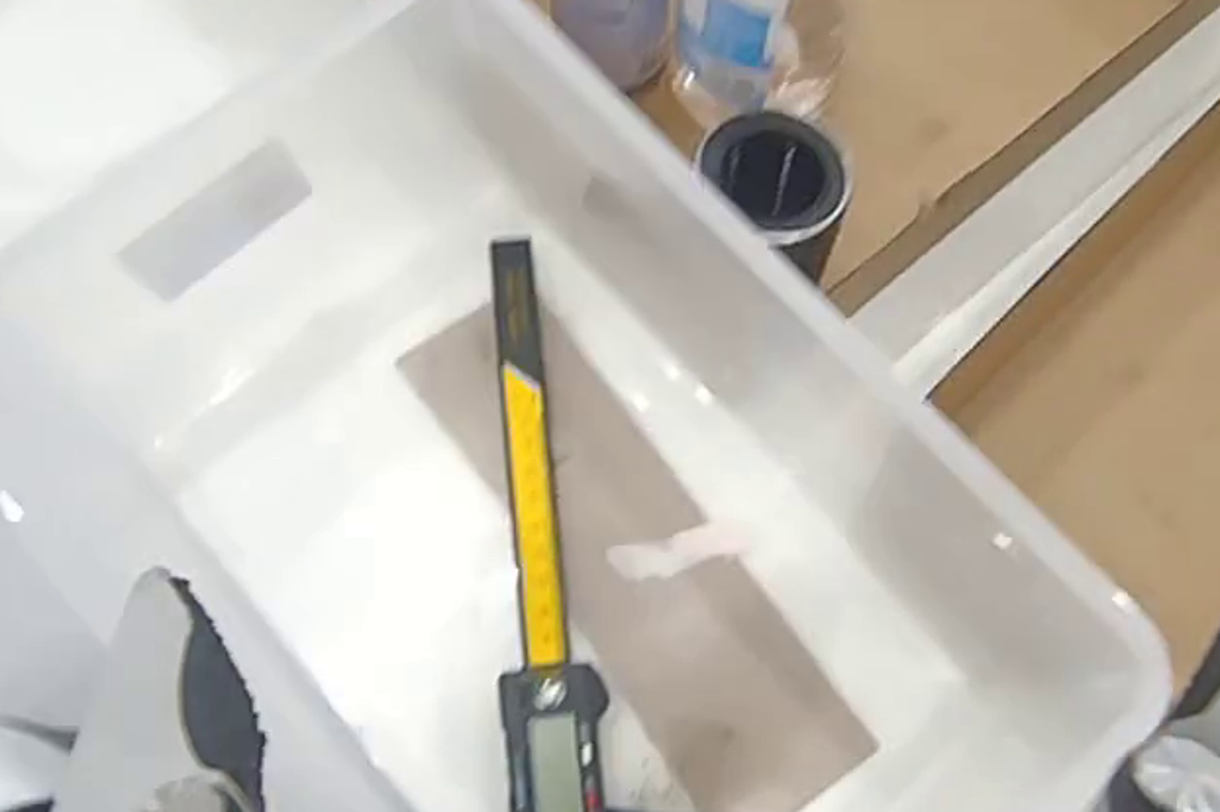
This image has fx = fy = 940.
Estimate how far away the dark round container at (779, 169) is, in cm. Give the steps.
Physical size ≈ 5.1 cm
Edge pixels: (728, 119), (837, 228)
Size in the image = √((837 − 728)² + (228 − 119)²) = 154 px
Depth = focal length × physical size / size in the image = 940 × 5.1 / 154 = 31.1 cm
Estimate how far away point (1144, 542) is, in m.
0.344
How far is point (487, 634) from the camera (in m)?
0.324
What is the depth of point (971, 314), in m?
0.368
